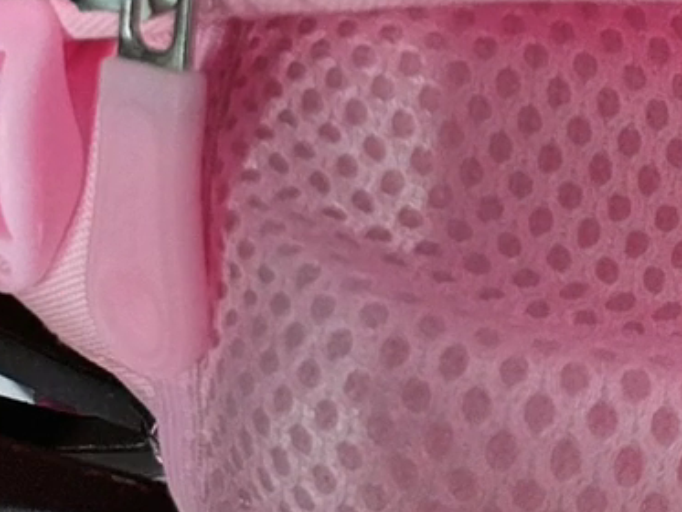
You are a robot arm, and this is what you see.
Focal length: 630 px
Q1. how much left or right till im lined up with the bag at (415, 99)
A1. Right 0.4 in

Q2. In the wrist camera image, does the gripper need to move up or down to point straight at the bag?
Options: up | down
A2. up

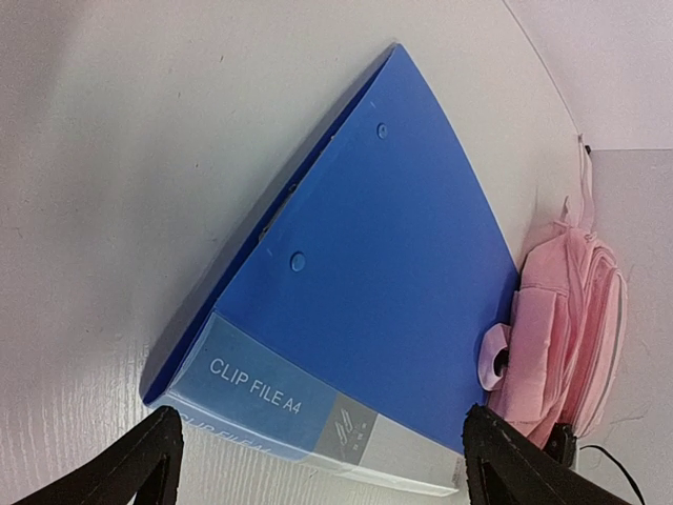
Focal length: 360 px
Q3. how much left or right till im lined up with the bag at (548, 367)
Options: left 8.4 in | right 8.4 in
A3. right 8.4 in

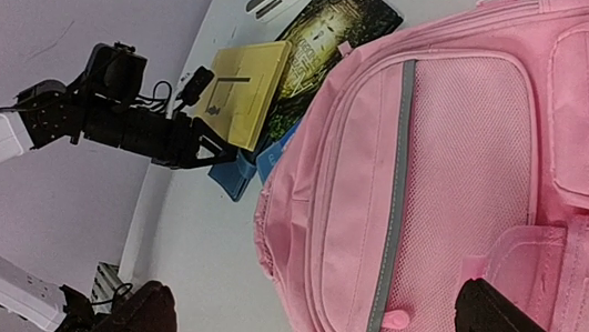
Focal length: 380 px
Q4. how much left or right till im lined up with the grey strip at (409, 66)
Options: right 2.5 in | left 2.5 in
A4. right 2.5 in

